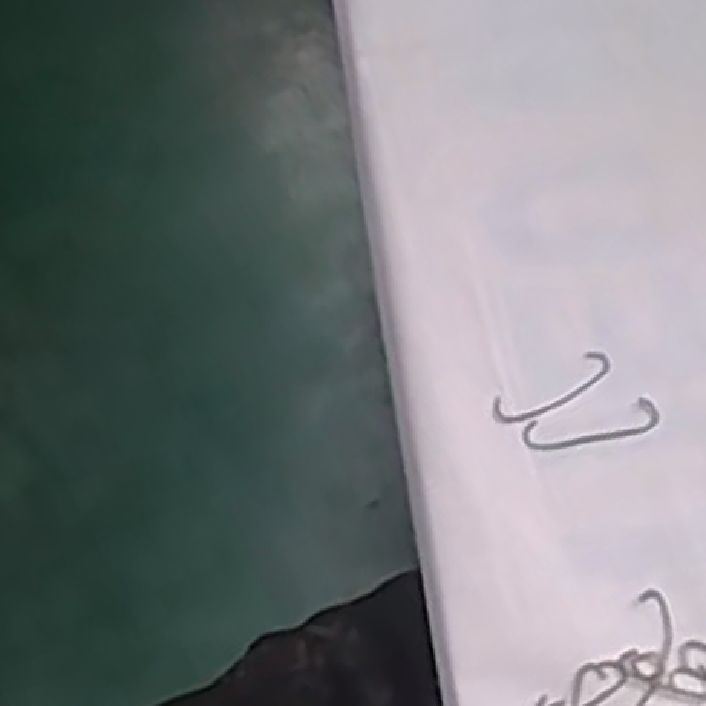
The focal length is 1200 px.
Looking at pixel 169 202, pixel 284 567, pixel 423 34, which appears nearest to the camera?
pixel 423 34

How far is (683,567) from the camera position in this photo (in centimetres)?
44.5

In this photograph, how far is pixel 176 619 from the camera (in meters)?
1.33

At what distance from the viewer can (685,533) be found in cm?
45.2

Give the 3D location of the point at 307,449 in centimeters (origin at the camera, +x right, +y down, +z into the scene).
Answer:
(-5.2, 11.0, 138.5)

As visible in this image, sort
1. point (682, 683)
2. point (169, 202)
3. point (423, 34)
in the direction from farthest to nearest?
1. point (169, 202)
2. point (423, 34)
3. point (682, 683)

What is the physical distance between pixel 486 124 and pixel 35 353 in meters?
1.05

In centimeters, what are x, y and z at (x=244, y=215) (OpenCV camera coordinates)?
(-14.5, -18.5, 160.7)

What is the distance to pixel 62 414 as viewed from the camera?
146.9 cm

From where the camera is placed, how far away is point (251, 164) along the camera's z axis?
162.8cm

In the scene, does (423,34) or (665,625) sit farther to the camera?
(423,34)

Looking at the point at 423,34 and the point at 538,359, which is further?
the point at 423,34

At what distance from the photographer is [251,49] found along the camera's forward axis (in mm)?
1716

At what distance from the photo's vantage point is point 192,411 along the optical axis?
1.48m

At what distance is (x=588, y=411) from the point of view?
1.577 feet

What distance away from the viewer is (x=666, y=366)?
48.9cm

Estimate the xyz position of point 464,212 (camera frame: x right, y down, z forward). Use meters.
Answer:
(0.051, -0.064, 0.540)

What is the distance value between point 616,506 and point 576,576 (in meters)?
0.03

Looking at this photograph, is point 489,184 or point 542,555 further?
point 489,184

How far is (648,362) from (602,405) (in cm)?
2.8

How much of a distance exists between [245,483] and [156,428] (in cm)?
14.7

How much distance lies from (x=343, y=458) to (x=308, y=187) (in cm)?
39.5

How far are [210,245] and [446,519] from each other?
1192 mm
